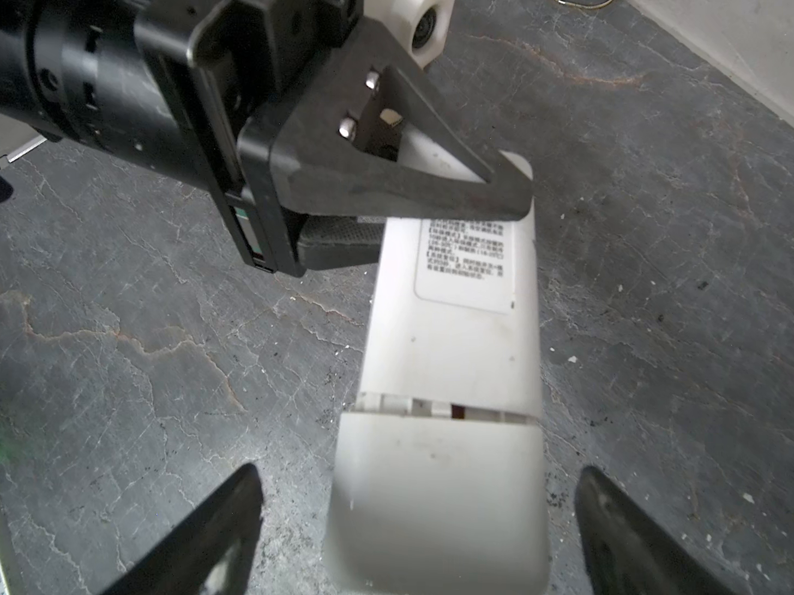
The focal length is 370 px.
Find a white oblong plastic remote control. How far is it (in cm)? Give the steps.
Position in the image: (451, 340)
Edge pixels: (348, 410), (541, 402)
Size in the image = sqrt((541 - 348)^2 + (410 - 402)^2) = 193 px
Real size: about 5.2 cm
Distance = focal length * real size / size in the image = 370 * 5.2 / 193 = 10.0 cm
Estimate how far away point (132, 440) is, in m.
0.285
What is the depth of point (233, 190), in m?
0.116
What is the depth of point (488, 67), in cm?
37.5
